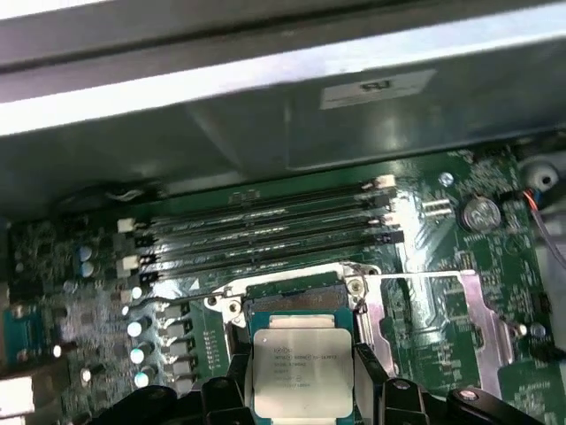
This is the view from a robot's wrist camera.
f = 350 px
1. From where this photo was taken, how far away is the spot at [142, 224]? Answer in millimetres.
200 mm
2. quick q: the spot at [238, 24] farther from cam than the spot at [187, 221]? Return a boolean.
False
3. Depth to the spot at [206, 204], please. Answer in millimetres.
205 mm
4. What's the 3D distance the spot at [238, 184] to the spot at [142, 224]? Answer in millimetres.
59 mm
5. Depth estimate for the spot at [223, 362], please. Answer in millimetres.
200 mm
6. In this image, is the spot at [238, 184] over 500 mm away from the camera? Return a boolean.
False
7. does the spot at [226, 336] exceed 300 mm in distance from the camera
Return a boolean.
False
